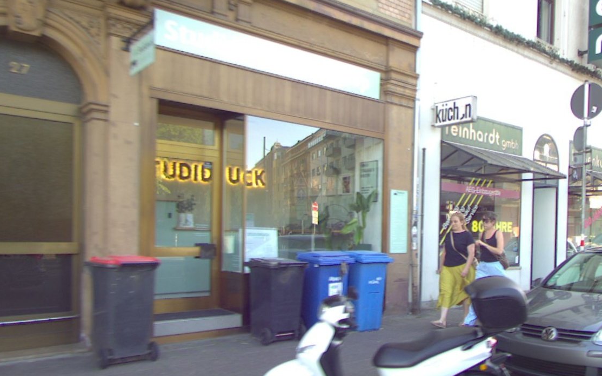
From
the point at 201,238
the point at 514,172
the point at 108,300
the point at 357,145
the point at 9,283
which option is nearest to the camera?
the point at 108,300

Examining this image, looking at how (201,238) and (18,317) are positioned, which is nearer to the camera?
(18,317)

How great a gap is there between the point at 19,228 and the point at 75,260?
2.03 feet

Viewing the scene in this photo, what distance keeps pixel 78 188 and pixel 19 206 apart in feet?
1.99

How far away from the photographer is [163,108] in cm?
717

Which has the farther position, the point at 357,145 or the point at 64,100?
the point at 357,145

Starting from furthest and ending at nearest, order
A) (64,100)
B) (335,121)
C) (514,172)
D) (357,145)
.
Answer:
(514,172), (357,145), (335,121), (64,100)

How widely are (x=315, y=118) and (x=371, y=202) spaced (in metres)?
1.82

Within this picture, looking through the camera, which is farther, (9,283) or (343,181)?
(343,181)

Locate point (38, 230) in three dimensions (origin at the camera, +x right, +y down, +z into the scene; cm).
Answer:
(-278, 45, 594)

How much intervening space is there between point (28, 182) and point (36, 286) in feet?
3.50

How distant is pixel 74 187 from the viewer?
6185mm

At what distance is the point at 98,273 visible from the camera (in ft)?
18.3

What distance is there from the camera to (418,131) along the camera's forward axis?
8924 millimetres

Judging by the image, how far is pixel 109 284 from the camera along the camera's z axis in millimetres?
5415

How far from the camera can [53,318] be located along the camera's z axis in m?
5.97

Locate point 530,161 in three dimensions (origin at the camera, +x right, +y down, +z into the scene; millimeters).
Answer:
(4396, -501, 9985)

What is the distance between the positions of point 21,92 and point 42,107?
231 mm

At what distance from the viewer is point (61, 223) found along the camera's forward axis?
20.2ft

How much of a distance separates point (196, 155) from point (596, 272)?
5.53m

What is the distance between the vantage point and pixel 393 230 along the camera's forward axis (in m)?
8.65

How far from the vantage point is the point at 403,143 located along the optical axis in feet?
29.0

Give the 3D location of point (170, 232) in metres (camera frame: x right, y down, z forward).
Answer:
(-1.99, 0.67, 8.43)
